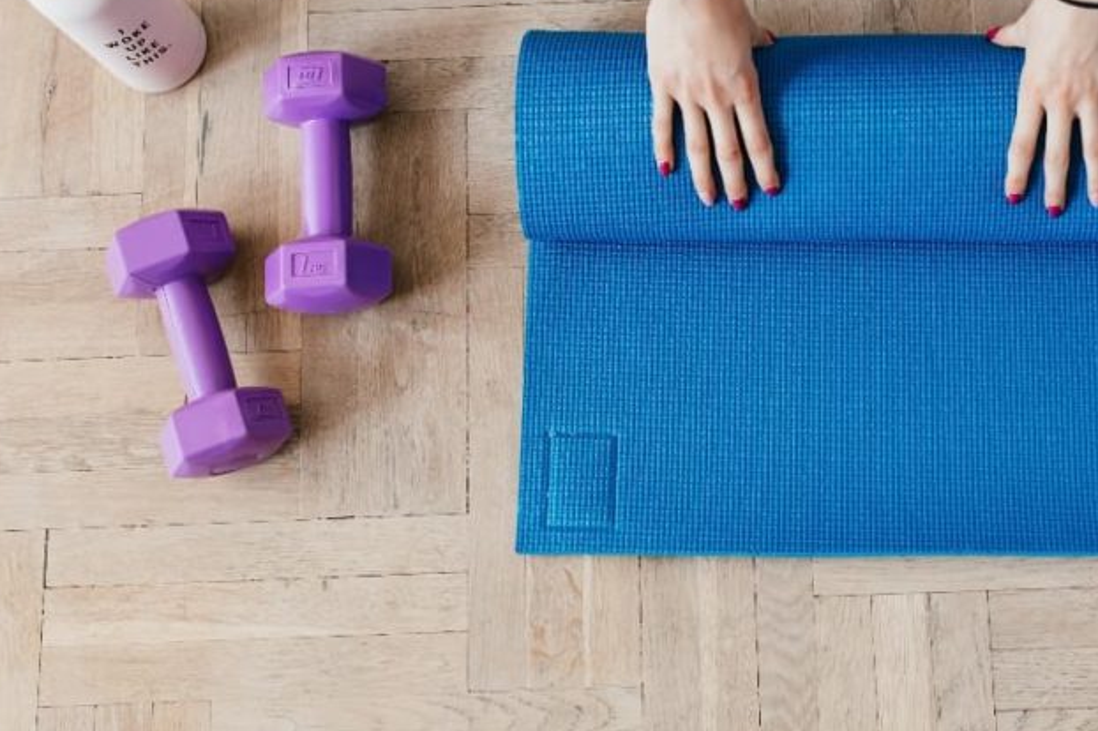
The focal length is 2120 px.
Operator: Please tell me the depth of the rolled end of yoga mat near (957, 140) as seen from the camera. (in meters) Tell me briefly.
Robot: About 1.42 m from the camera.
Operator: Estimate how far from the lens the blue yoga mat near (950, 315) is. (in meters) Answer in a sentence.
Robot: I'd say 1.51 m.
Operator: I want to know how far the purple dumbbell near (198, 341) is from the camera. (in meters) Tell me briefly.
Robot: Depth: 1.51 m.
Operator: From this vantage point, how far off is the white water bottle near (108, 0), in meters? Tell me briefly.
Robot: Around 1.48 m.
Operator: Tell me the distance between the purple dumbbell near (198, 341) and the rolled end of yoga mat near (957, 140). (in meters) Tell me briefly.
Robot: Straight line: 0.55 m.
Operator: From where this photo was taken, how far away is the surface at (466, 640), in meters? Answer in a sentence.
Robot: The camera is 1.51 m from the surface at (466, 640).
Operator: the depth at the surface at (338, 186), in meters? Tell me briefly.
Robot: 1.54 m.
